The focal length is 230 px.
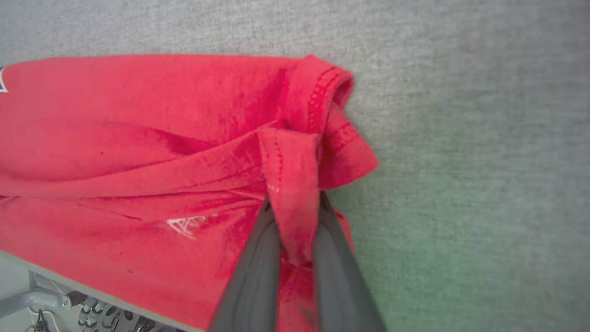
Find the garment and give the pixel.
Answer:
(115, 139)

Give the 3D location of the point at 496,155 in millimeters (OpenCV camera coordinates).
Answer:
(67, -3, 72)

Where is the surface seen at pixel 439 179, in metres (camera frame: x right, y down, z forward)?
(0.051, 0.006, 0.079)

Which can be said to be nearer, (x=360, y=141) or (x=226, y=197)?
(x=360, y=141)

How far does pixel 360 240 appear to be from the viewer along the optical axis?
0.090 metres

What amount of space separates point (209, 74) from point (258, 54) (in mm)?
22

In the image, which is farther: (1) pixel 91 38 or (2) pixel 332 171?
(1) pixel 91 38

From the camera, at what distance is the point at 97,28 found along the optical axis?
0.115 m

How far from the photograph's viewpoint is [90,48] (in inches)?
4.66

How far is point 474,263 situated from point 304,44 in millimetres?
102

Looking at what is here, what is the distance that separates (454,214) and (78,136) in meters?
0.190

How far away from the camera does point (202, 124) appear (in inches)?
3.92

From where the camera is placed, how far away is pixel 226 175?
9.8 centimetres

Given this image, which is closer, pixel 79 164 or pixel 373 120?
pixel 373 120

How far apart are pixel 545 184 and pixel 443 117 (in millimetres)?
39

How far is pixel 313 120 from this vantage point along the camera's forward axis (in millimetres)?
79

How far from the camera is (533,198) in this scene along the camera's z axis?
71mm

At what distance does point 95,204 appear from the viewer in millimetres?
129
